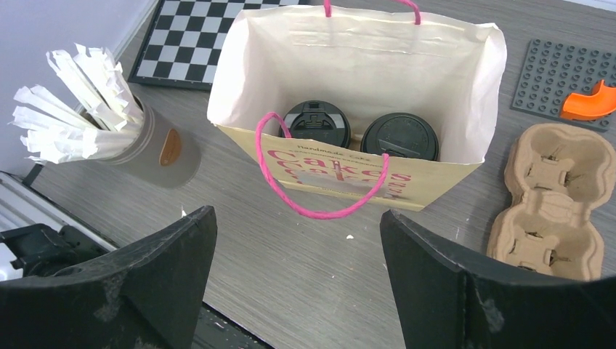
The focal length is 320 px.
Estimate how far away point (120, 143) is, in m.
0.39
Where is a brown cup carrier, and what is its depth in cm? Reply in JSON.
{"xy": [546, 240], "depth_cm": 39.8}
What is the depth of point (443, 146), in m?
0.34
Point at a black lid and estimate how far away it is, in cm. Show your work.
Pixel: (401, 136)
Opposite edges: (366, 131), (437, 138)
Size in the image = sqrt((437 - 366)^2 + (138 - 131)^2) = 71 px
Real size: about 8.1 cm
Depth = focal length * real size / size in the image = 320 * 8.1 / 71 = 36.5 cm
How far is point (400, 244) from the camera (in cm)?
12.1
